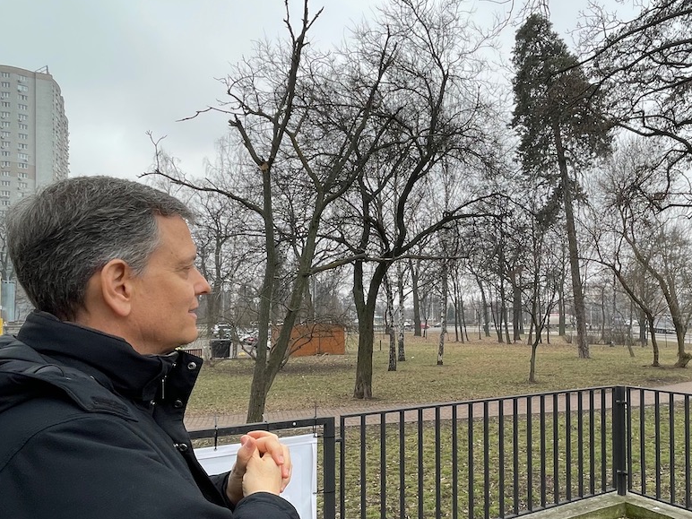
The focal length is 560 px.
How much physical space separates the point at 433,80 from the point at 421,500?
952 cm

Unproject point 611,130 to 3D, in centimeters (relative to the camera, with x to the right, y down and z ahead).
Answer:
(557, -269, 1115)

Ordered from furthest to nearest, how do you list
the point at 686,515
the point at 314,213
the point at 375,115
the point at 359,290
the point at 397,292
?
1. the point at 397,292
2. the point at 359,290
3. the point at 375,115
4. the point at 314,213
5. the point at 686,515

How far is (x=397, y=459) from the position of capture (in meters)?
7.77

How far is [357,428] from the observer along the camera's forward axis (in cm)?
1070

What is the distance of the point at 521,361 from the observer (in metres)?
24.0

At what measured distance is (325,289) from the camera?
23.3 metres

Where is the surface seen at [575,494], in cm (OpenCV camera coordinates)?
(242, 246, 537)

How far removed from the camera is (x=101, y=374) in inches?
45.0

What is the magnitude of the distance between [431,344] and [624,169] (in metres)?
26.3

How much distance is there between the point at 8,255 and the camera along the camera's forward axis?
1240 mm

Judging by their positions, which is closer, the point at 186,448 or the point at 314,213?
the point at 186,448

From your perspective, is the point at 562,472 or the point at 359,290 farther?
the point at 359,290

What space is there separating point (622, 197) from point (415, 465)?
7643 millimetres

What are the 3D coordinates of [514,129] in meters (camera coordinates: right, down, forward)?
(6.71, -5.05, 21.69)

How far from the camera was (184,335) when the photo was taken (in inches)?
51.2

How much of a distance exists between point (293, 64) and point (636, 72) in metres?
5.90

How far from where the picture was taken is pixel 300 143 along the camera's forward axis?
1135 cm

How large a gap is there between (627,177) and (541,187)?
22.7 ft

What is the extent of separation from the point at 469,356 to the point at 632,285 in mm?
9514

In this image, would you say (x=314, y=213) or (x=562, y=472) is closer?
(x=562, y=472)

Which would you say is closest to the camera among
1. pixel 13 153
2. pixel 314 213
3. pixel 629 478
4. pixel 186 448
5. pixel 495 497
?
pixel 186 448

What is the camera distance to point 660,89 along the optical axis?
9.40 metres
